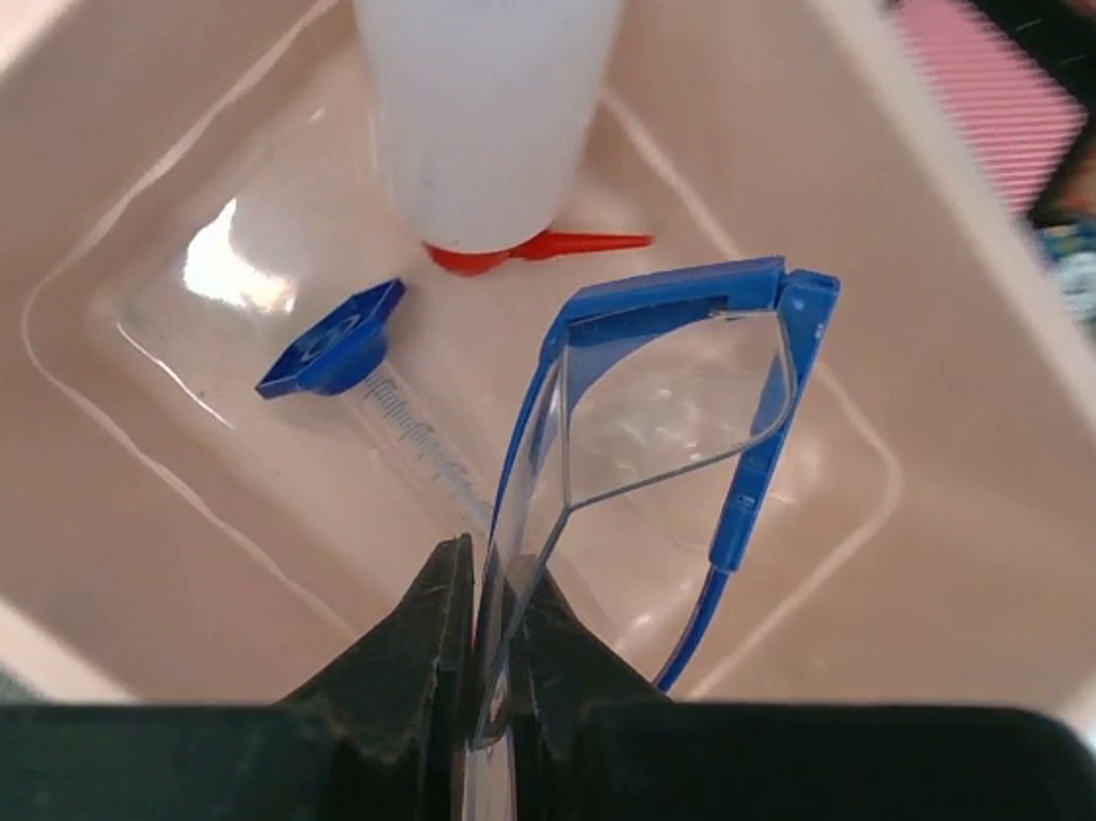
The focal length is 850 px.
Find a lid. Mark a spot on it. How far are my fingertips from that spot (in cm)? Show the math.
Where the fingertips would meet: at (488, 566), depth ≈ 14.9 cm
Lid: at (338, 351), depth ≈ 26.1 cm
Forward = object depth - fingertip depth = 26.1 - 14.9 = 11.2 cm
Right of the fingertips ≈ -4.9 cm
Down from the fingertips ≈ -5.4 cm
Total distance = √(forward² + right² + down²) = √(11.2² + (-4.9)² + (-5.4)²) = 13.4 cm
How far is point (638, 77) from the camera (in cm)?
23.8
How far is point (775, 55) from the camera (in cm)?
18.6
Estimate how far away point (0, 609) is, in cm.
16.0
